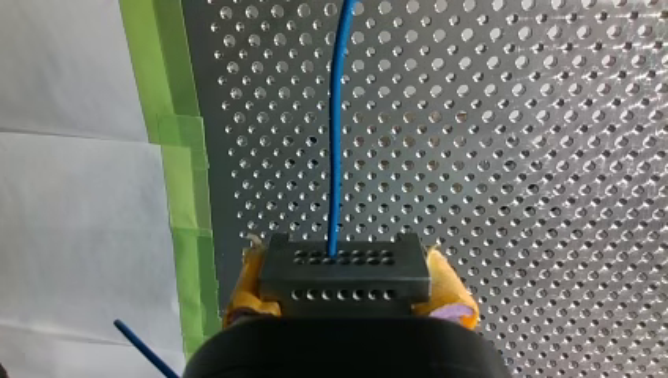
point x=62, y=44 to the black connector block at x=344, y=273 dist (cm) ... 38.6
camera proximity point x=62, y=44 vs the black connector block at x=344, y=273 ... black connector block at x=344, y=273
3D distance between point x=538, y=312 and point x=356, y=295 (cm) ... 38.1
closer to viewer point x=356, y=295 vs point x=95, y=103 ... point x=356, y=295
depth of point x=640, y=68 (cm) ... 34.1
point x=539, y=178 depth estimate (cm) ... 38.4
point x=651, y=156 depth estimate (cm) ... 36.6
